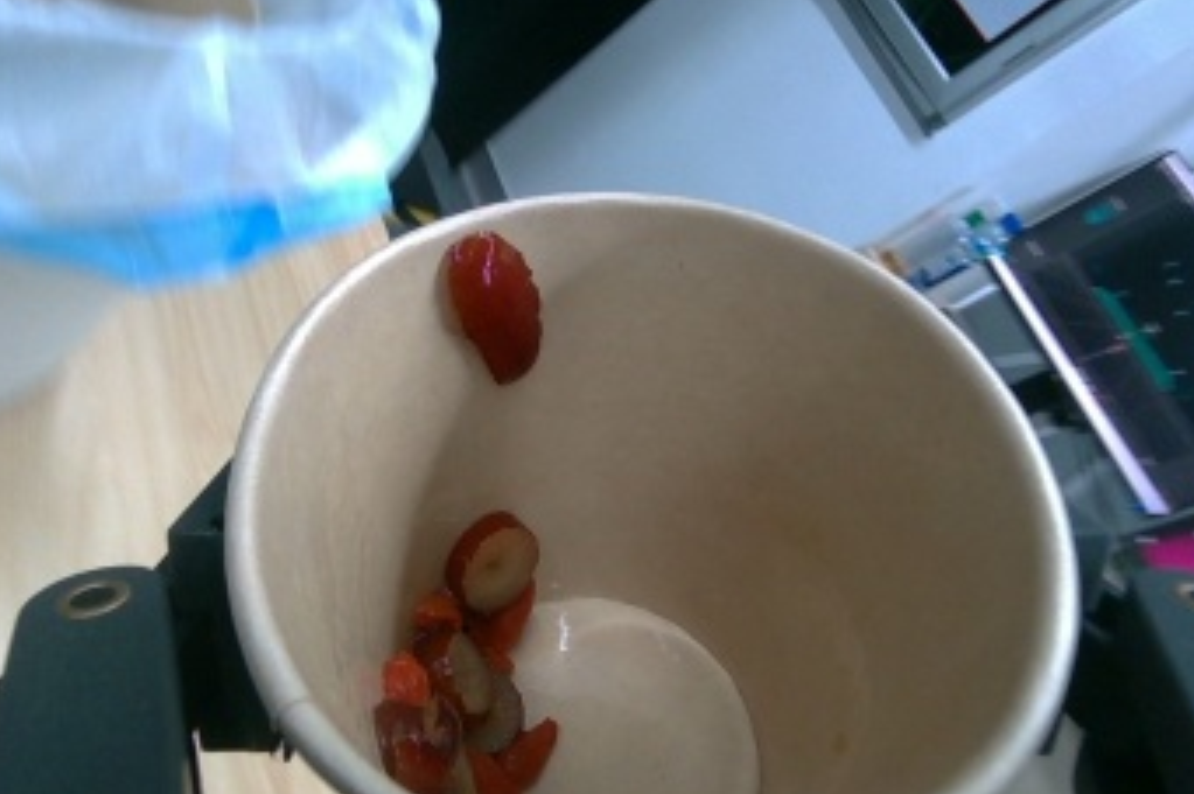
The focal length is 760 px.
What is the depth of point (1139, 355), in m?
1.405
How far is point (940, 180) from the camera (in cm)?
126.6
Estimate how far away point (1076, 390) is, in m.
1.464
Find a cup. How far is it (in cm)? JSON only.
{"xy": [842, 498], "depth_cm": 10.1}
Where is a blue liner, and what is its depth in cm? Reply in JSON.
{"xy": [106, 131], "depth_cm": 16.8}
